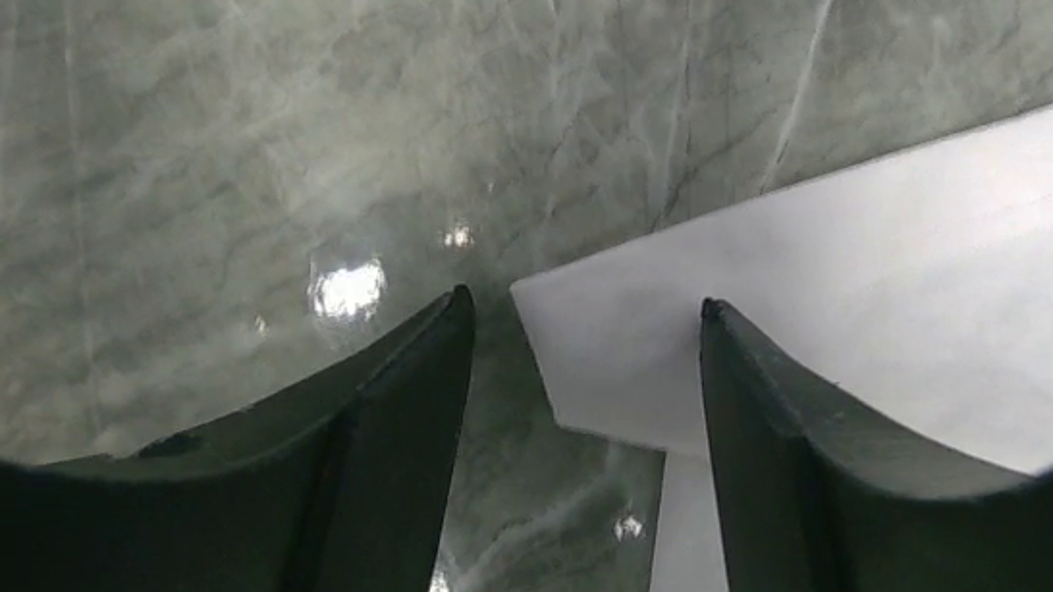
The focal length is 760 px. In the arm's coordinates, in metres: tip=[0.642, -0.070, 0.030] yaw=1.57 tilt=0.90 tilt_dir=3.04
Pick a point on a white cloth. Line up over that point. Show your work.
White cloth: pixel (1013, 284)
Spot straight below the gripper: (581, 308)
Error right in the picture ~ 0.096 m
Error up in the picture ~ 0.005 m
Picture right, in the arm's axes = (cos(yaw), sin(yaw)) = (cos(1.57), sin(1.57)) = (0.001, 1.000)
Picture up, in the arm's axes = (-sin(yaw), cos(yaw)) = (-1.000, 0.001)
Move = error right * picture right + error up * picture up = 0.096 * (0.001, 1.000) + 0.005 * (-1.000, 0.001) = (-0.005, 0.096) m
New position = tip + move = (0.642, -0.070) + (-0.005, 0.096) = (0.637, 0.026) m
Length of the move = sqrt((-0.005)**2 + 0.096**2) = 0.096 m
Already lined up (within 0.02 m)? 0.096 >= 0.02, so no
